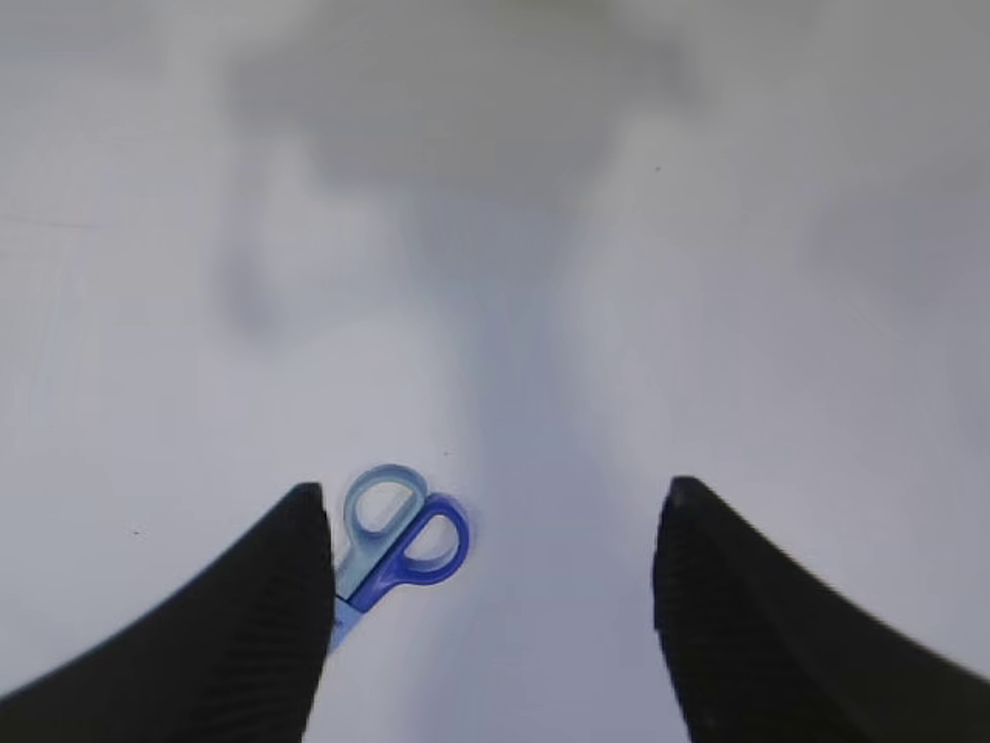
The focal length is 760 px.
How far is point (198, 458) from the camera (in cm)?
29.2
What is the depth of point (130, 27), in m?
0.265
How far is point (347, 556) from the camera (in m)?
0.303
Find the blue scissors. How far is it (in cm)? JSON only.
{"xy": [395, 544], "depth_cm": 30.1}
